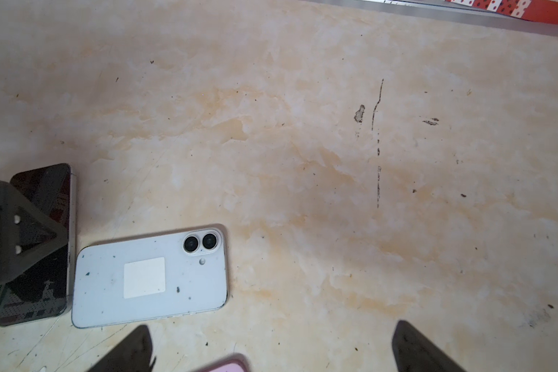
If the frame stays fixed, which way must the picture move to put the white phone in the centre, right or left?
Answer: right
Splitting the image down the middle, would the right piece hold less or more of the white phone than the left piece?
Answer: less
